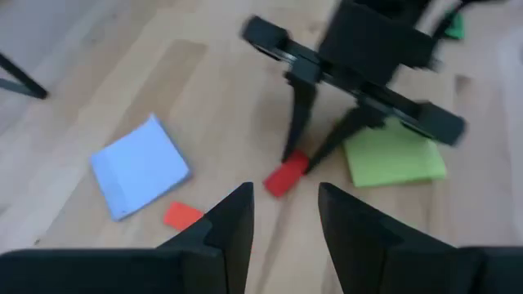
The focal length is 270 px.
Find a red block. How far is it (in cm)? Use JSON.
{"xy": [286, 173], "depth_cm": 23.7}
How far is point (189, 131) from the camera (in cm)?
26.8
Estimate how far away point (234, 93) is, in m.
0.287
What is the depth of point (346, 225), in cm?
7.8
